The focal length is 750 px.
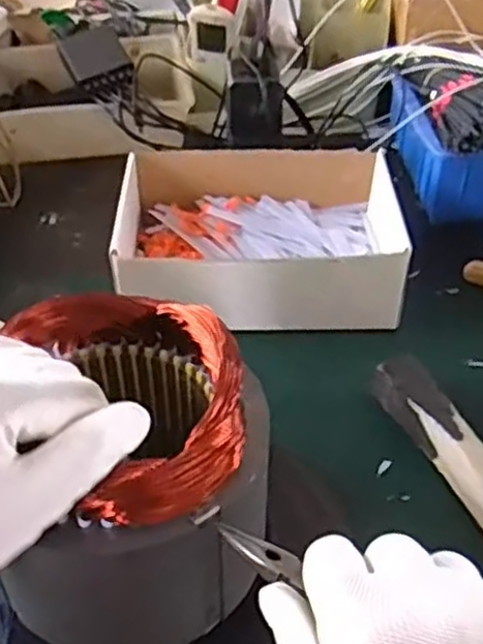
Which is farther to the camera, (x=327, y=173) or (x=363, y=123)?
(x=363, y=123)

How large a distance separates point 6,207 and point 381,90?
449mm

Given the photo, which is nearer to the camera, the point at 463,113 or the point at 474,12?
the point at 463,113

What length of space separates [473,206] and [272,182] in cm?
20.9

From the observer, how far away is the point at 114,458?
303 millimetres

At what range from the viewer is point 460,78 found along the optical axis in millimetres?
781

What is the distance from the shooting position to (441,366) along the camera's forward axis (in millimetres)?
607

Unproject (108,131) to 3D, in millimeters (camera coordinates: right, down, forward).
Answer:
(-143, -203, 833)

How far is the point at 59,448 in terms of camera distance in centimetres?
29.6

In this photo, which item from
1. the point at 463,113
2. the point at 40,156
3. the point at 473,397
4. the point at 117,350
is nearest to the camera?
the point at 117,350

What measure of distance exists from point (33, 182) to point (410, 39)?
449mm

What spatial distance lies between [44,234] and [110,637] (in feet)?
1.583

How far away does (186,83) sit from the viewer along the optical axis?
895 mm

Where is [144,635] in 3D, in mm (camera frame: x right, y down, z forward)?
(-54, 173, 399)

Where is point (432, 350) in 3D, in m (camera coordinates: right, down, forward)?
(0.163, 0.025, 0.630)

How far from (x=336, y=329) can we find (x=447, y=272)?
0.139 m

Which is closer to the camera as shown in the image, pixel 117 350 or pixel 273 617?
pixel 273 617

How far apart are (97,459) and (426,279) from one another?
479mm

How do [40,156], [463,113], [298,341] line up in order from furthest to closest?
[40,156], [463,113], [298,341]

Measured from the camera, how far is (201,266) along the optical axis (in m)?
0.603

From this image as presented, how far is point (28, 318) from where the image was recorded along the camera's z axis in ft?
1.258

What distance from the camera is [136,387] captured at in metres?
0.428

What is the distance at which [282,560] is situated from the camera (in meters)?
0.304
